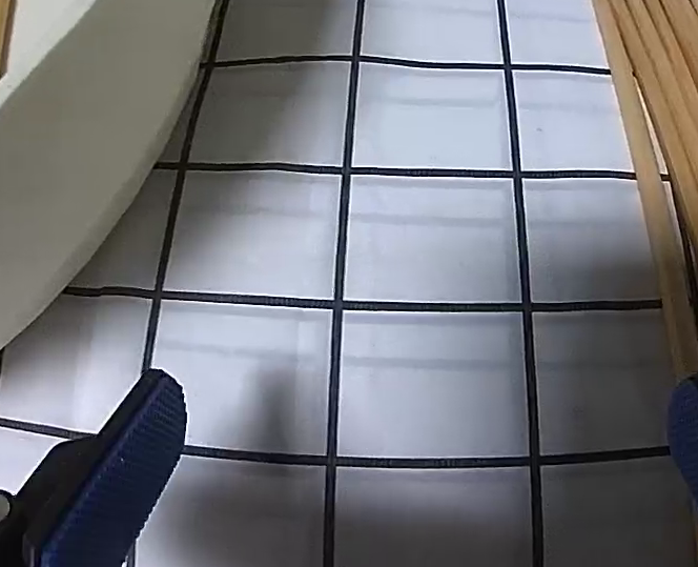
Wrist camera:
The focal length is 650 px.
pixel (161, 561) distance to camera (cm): 14
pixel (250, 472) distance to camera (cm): 15
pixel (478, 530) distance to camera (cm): 14
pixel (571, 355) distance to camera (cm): 15
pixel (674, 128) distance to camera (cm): 17
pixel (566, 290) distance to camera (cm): 16
